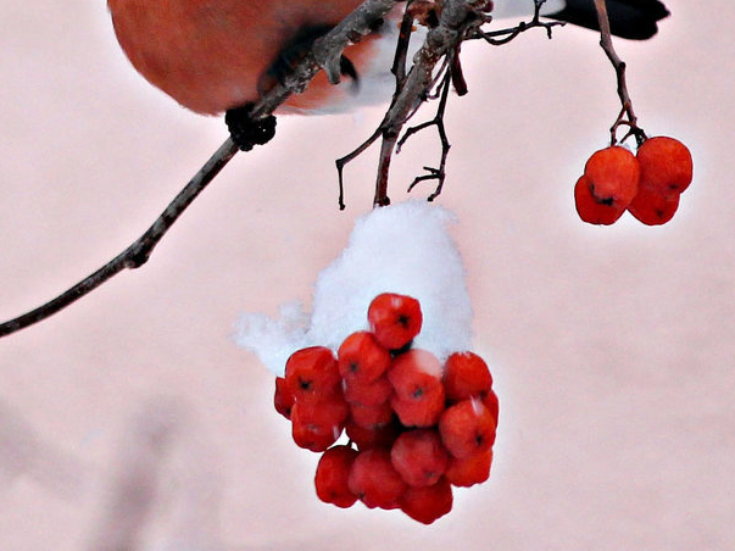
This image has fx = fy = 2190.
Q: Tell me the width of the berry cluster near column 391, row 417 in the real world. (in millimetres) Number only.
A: 50
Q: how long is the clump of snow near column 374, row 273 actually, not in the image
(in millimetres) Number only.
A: 54
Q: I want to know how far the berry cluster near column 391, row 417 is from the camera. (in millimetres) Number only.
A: 479
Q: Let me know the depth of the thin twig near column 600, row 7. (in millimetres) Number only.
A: 490
